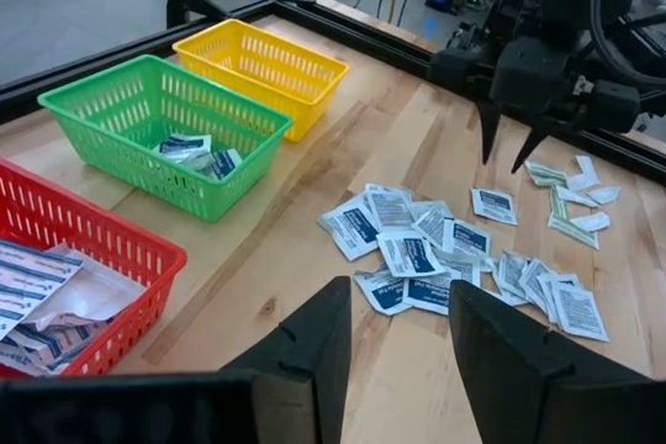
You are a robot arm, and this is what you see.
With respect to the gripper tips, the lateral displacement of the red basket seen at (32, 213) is 220mm to the left.
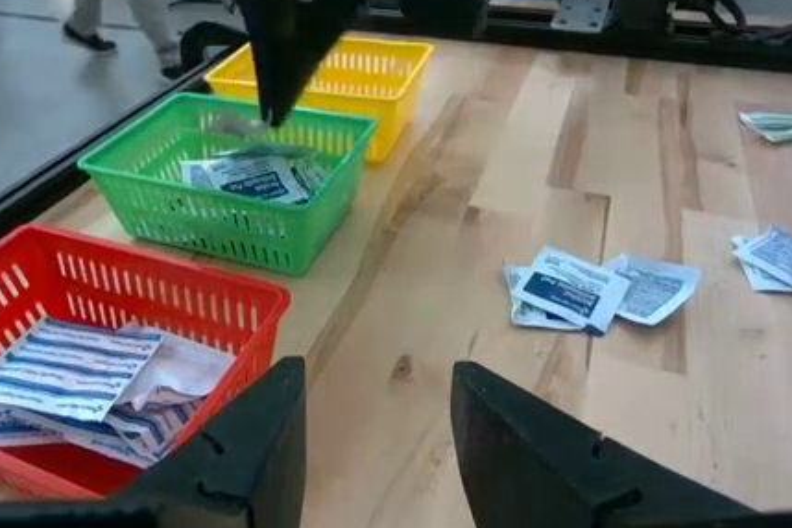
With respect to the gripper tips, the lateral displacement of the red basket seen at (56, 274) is 151mm to the left.
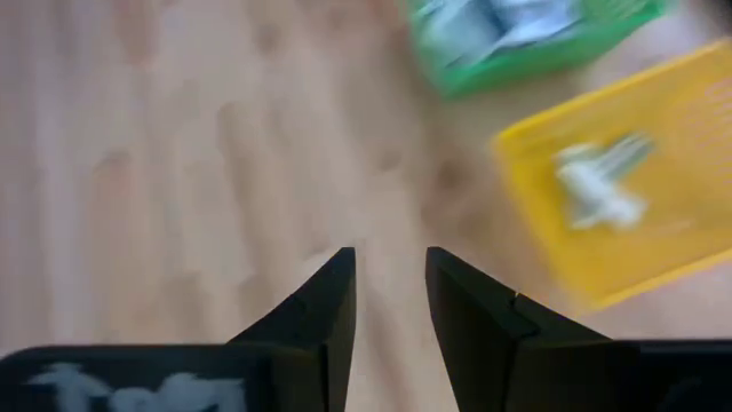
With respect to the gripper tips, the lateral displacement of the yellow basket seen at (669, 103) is 201mm to the right.
